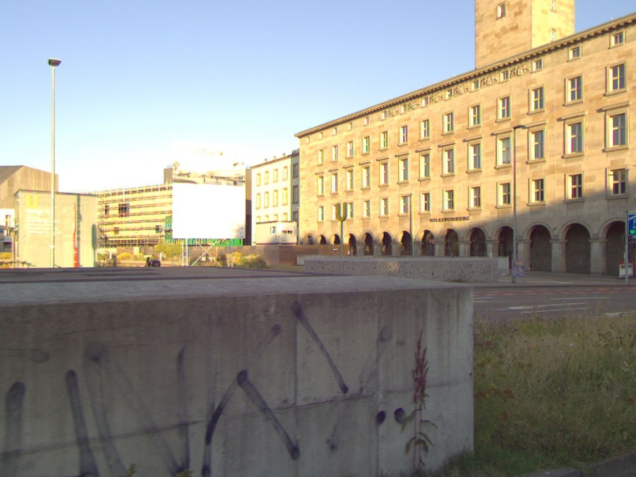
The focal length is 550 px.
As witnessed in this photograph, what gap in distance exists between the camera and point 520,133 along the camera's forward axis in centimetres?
5457

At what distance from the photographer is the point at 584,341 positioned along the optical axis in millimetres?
6629

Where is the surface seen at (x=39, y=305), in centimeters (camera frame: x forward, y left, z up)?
(215, 115, -26)

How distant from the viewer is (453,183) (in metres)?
61.4

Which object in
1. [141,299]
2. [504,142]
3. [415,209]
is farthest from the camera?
[415,209]

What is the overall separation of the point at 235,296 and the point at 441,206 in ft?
202

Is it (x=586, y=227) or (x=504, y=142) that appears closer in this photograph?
(x=586, y=227)

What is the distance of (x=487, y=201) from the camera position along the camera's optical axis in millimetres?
57709

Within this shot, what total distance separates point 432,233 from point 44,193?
4754 centimetres

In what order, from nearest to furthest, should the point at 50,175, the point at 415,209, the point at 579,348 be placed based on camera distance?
the point at 579,348, the point at 50,175, the point at 415,209

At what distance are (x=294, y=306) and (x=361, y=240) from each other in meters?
72.6

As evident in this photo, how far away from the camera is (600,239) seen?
48873 mm

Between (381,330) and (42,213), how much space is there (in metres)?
23.9

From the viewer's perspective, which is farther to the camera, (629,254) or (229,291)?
(629,254)

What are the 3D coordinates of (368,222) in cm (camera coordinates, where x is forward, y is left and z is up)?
(7308, -649, 197)

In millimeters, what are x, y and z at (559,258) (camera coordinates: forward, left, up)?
(51701, -21588, -1736)

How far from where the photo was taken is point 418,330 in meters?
3.34

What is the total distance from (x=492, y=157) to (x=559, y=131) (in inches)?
282

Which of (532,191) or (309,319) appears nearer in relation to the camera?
(309,319)

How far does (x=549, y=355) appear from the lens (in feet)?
20.9

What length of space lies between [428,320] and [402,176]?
65534mm

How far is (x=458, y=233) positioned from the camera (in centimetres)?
6064

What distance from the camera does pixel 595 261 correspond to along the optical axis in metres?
48.6
